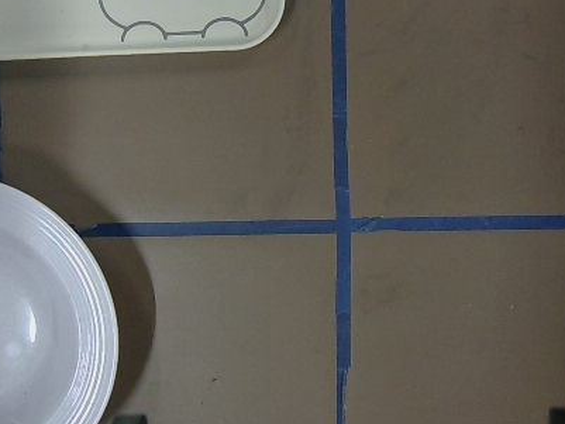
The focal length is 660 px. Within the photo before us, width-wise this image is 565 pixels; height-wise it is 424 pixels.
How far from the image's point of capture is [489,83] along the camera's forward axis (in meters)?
0.445

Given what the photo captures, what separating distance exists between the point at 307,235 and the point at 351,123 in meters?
0.085

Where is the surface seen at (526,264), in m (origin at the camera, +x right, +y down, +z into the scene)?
(0.171, 0.037, 0.459)

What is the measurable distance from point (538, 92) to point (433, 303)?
0.538 ft

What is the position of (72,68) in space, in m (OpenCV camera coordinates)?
(-0.147, -0.101, 0.458)

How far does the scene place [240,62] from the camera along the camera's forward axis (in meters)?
0.452

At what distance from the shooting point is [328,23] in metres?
0.446

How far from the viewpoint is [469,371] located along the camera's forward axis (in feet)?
1.542

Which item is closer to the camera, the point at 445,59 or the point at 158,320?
the point at 445,59

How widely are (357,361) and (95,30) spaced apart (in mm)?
297

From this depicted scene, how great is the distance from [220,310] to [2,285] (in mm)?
155

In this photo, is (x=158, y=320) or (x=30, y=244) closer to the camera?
(x=30, y=244)

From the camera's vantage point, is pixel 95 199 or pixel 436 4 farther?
pixel 95 199

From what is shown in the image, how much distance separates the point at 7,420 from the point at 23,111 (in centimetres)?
22.0

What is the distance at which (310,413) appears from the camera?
47.9 cm

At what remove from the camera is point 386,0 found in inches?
17.40

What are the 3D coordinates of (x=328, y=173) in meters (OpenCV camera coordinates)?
(0.033, -0.027, 0.458)

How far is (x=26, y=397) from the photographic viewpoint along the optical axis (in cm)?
47.6

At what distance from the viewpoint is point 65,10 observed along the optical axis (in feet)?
1.482

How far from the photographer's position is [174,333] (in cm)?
47.7

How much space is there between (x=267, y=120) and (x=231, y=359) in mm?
174
